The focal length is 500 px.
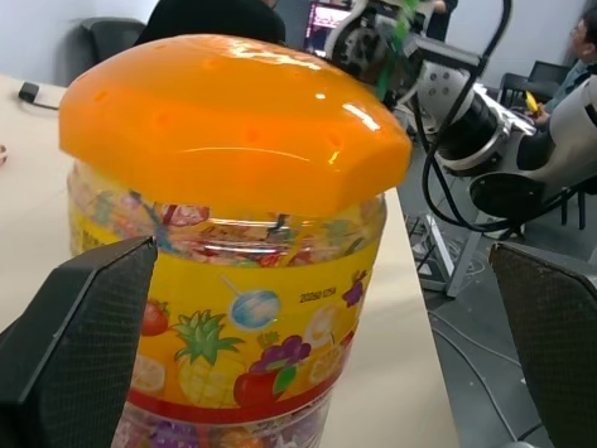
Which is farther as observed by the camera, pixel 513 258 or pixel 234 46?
pixel 234 46

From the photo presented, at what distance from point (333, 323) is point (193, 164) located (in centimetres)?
8.3

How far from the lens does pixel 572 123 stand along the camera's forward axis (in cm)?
38.9

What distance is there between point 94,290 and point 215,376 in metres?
0.117

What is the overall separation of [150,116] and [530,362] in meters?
0.124

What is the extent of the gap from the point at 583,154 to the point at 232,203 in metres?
0.344

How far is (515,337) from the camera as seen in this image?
3.71 inches

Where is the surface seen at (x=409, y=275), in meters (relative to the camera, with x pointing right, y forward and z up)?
(0.109, 0.492, -0.051)

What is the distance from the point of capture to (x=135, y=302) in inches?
3.52

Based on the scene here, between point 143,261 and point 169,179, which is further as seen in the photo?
point 169,179

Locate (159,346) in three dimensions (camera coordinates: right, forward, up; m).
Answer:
(-0.048, 0.172, -0.043)

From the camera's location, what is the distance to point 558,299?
0.260 ft

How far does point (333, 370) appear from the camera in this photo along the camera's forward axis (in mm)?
211

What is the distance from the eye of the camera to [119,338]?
8.0cm

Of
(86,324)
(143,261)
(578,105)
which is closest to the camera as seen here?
(86,324)

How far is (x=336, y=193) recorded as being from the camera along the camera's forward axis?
0.155 meters

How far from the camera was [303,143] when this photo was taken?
0.150 meters

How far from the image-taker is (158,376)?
0.180 meters

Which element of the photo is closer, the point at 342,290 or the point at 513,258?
the point at 513,258

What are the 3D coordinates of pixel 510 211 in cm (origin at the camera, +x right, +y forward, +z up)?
(18.9, 44.3, 1.1)

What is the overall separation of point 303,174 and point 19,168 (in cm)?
50.2

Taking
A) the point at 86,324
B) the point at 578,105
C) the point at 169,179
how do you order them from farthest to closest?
the point at 578,105, the point at 169,179, the point at 86,324

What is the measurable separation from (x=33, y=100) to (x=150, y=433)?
0.689 metres
